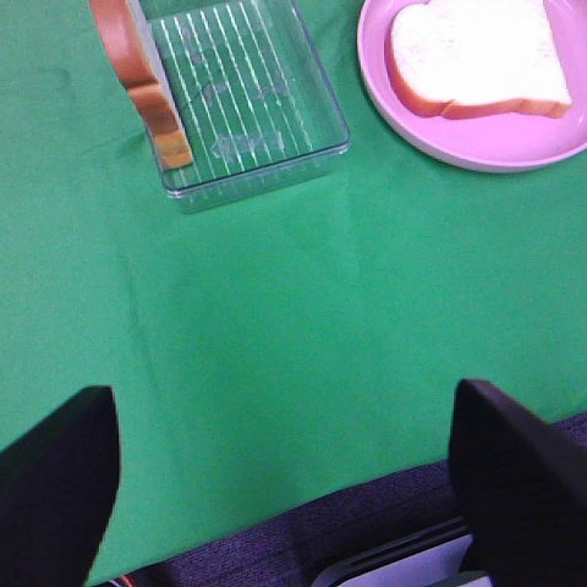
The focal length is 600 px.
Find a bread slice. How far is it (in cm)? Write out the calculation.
Position in the image: (462, 58)
Endpoints: (387, 59), (558, 59)
Span in the image = 558 - 387 = 171 px
Real span ≈ 13.2 cm
Depth = focal length * real span / span in the image = 600 * 13.2 / 171 = 46.3 cm
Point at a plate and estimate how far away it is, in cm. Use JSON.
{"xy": [500, 143], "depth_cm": 46.5}
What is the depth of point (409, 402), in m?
0.41
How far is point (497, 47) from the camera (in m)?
0.47
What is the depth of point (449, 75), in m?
0.46
